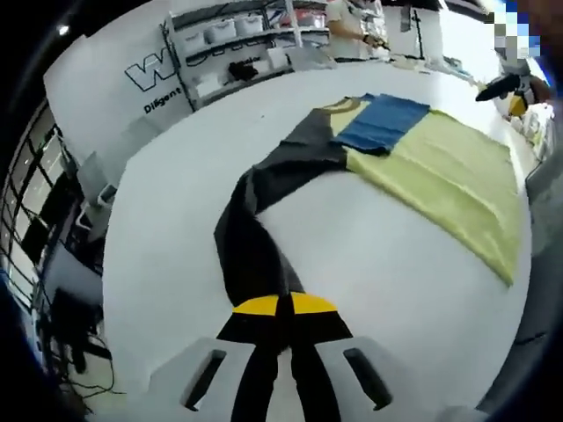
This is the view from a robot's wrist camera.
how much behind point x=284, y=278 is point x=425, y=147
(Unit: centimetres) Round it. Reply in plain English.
Point x=425, y=147 is farther by 8 cm.
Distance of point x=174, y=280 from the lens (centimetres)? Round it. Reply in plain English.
17 cm.
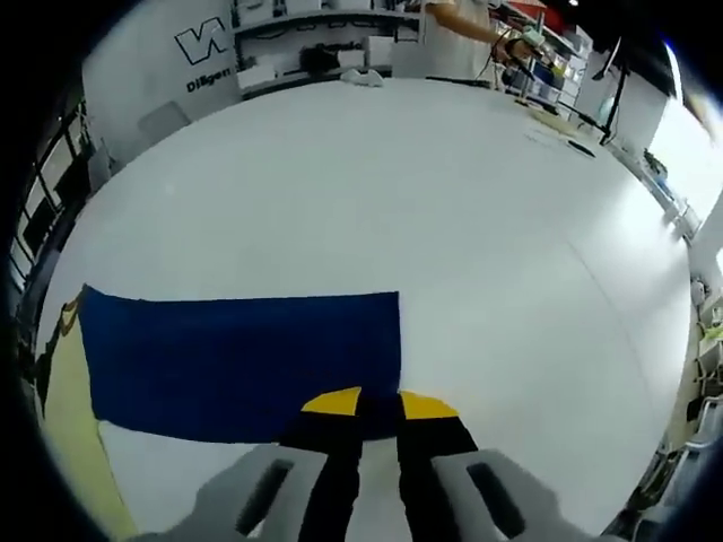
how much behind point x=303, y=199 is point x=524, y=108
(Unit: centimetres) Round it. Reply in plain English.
Point x=524, y=108 is farther by 39 cm.
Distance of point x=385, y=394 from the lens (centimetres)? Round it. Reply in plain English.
12 cm.
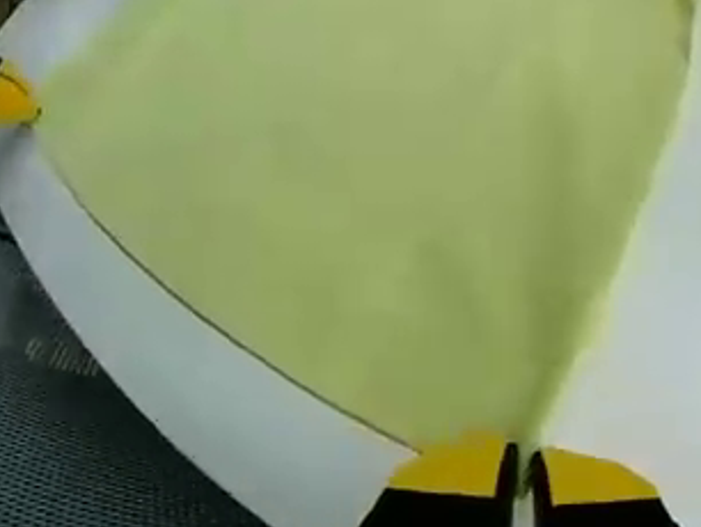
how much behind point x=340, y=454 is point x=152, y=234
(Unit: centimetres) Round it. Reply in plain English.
Point x=152, y=234 is farther by 6 cm.
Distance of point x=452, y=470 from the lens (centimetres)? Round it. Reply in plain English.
10 cm.
